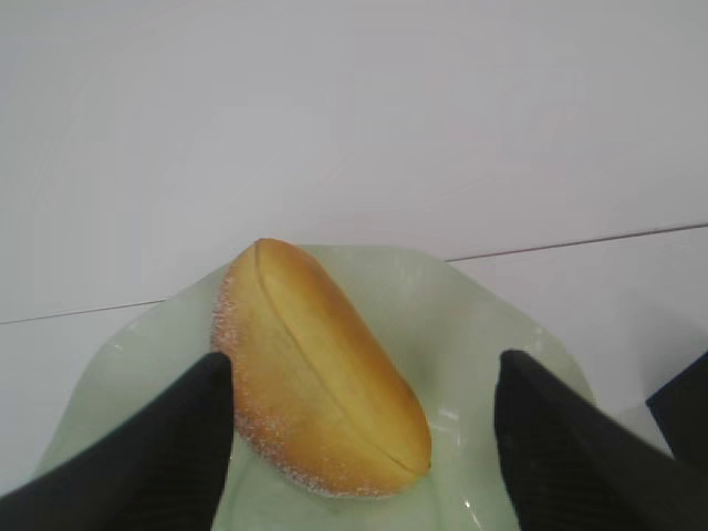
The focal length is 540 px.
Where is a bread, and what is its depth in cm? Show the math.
Position in the image: (328, 409)
Edge pixels: (227, 271), (383, 495)
Apparent size = √((383 − 227)² + (495 − 271)²) = 273 px
Actual size ≈ 10.8 cm
Depth = focal length × actual size / apparent size = 540 × 10.8 / 273 = 21.4 cm
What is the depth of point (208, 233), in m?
0.327
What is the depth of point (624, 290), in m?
0.307
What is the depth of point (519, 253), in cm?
32.1
